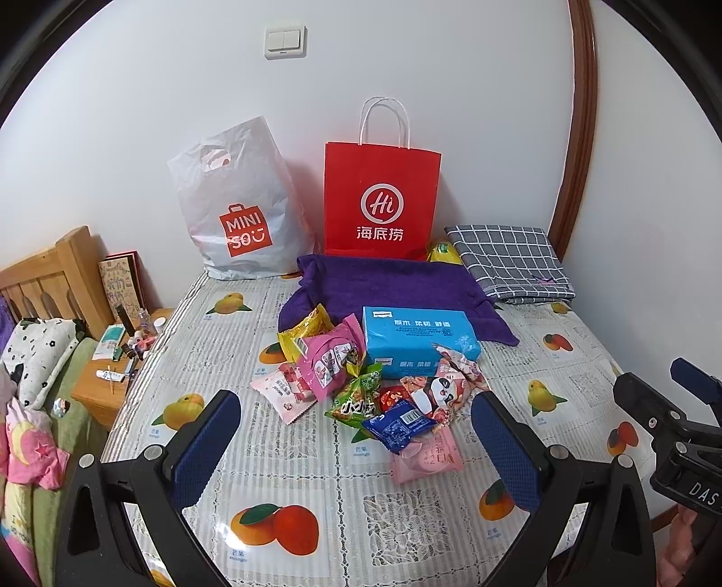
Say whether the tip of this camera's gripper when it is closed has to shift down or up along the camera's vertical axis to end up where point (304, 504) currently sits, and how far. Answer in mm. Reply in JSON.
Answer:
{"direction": "down", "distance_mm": 148}

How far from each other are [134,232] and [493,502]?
95.9 cm

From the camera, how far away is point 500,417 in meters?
0.083

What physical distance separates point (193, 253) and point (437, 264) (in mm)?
624

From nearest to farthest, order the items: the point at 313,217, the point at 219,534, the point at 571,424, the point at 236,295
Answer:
the point at 219,534 → the point at 571,424 → the point at 236,295 → the point at 313,217

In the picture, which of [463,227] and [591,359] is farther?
[463,227]

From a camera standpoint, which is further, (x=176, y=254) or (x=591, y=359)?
(x=176, y=254)

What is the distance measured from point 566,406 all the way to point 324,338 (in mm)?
372

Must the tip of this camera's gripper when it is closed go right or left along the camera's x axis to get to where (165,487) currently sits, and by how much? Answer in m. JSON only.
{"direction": "left", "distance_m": 0.052}

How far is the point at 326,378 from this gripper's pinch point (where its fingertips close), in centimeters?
17.2

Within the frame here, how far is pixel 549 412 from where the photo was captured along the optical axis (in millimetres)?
304

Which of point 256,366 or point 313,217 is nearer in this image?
point 256,366

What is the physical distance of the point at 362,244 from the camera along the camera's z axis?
0.570 m

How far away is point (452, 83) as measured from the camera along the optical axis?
43.9 cm

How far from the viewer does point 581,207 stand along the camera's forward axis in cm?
56.6

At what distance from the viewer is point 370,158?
0.461m

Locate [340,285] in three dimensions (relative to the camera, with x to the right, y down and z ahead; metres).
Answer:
(-0.028, -0.055, 0.543)

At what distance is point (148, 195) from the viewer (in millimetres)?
528

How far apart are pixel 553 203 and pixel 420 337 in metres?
0.687

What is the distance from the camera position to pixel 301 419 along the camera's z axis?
0.992ft

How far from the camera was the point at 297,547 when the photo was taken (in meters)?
0.179

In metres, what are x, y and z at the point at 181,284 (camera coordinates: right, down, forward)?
(-0.510, -0.084, 0.698)

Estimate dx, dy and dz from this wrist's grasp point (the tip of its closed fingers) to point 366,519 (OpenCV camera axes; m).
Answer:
(0.011, 0.159, 0.078)

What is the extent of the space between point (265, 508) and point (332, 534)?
0.068 meters

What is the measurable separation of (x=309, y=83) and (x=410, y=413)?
630 millimetres

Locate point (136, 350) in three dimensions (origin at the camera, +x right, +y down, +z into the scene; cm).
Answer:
(-57.8, 9.7, 56.1)

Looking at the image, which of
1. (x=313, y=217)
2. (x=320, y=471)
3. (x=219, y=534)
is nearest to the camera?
(x=219, y=534)
